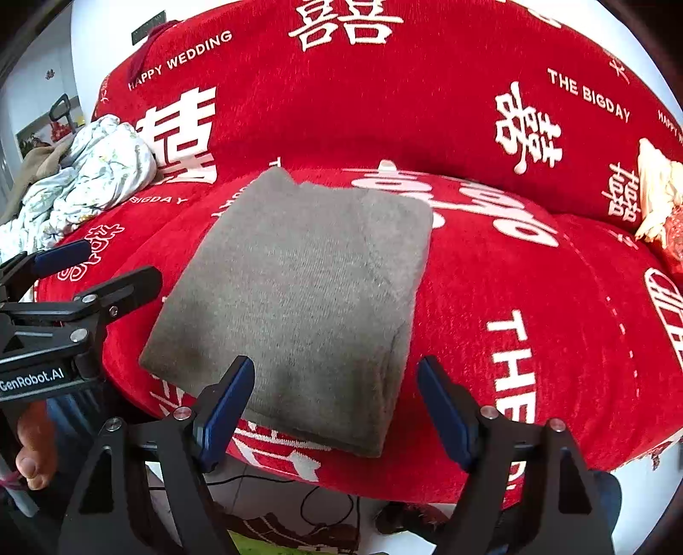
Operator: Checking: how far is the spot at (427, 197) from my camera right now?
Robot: 37.8 cm.
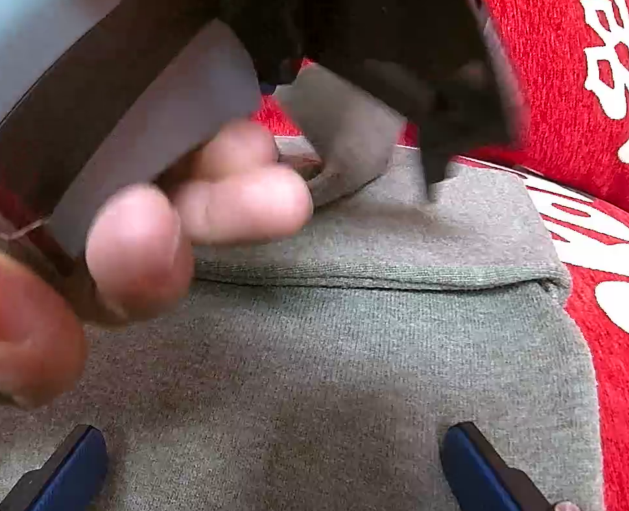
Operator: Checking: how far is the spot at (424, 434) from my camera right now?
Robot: 10.8 cm.
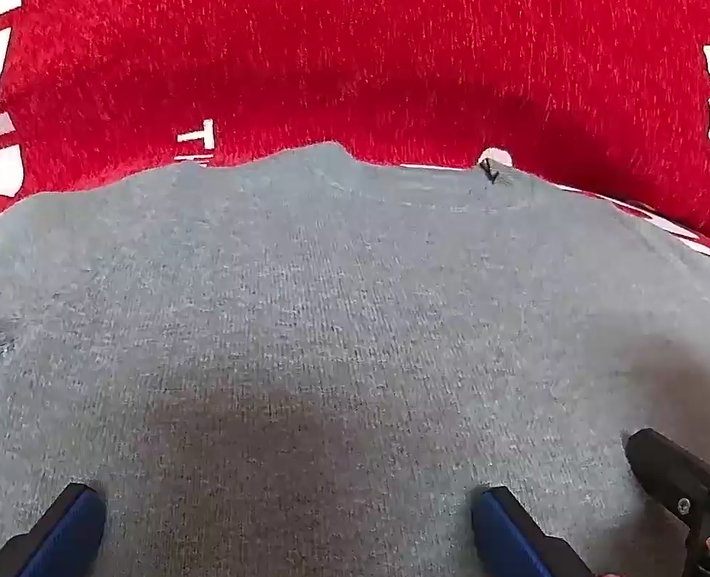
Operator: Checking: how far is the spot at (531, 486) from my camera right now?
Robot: 11.4 cm.
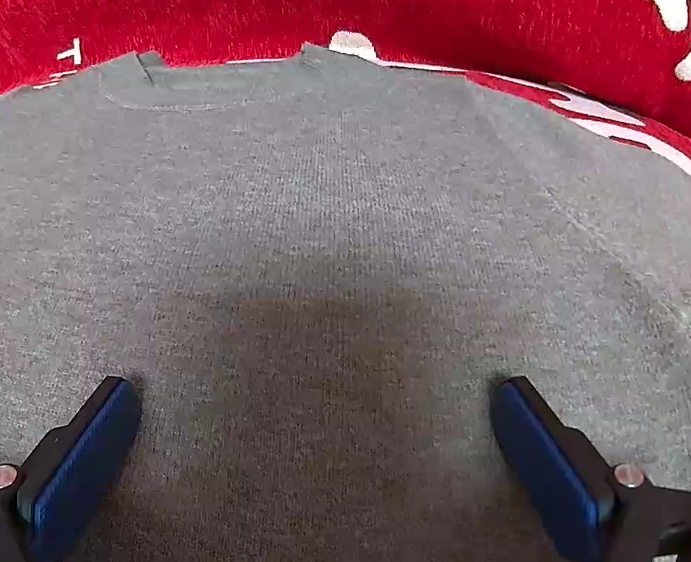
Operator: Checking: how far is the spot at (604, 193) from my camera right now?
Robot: 18.3 cm.
